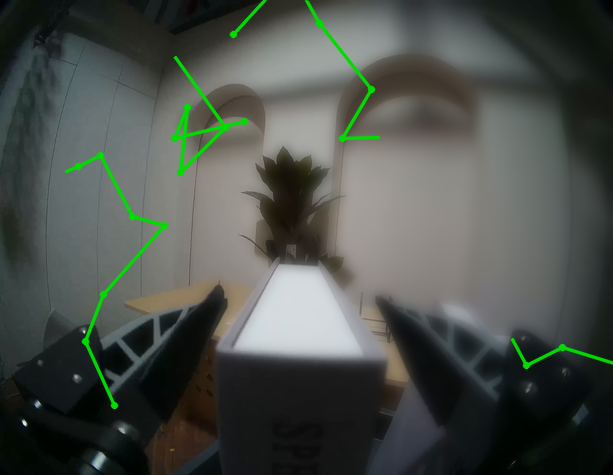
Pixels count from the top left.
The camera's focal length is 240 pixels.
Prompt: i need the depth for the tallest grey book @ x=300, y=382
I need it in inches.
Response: 2.5 inches

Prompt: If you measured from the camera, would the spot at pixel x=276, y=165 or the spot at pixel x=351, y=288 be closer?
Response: the spot at pixel x=276, y=165

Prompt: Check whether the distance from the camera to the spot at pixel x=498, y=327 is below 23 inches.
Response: no

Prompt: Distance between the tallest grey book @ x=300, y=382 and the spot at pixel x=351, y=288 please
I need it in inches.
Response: 58.9 inches

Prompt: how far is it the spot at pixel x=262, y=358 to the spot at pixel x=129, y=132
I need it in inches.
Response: 94.0 inches

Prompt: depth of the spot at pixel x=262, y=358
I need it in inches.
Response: 2.6 inches

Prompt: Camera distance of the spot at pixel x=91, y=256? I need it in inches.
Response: 60.9 inches

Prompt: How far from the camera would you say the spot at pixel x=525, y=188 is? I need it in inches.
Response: 38.3 inches

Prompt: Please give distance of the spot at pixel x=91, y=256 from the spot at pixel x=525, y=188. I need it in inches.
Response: 110.5 inches

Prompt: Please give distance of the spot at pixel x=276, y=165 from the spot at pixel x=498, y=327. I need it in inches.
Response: 54.4 inches

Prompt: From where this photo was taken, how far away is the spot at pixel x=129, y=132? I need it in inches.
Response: 68.1 inches

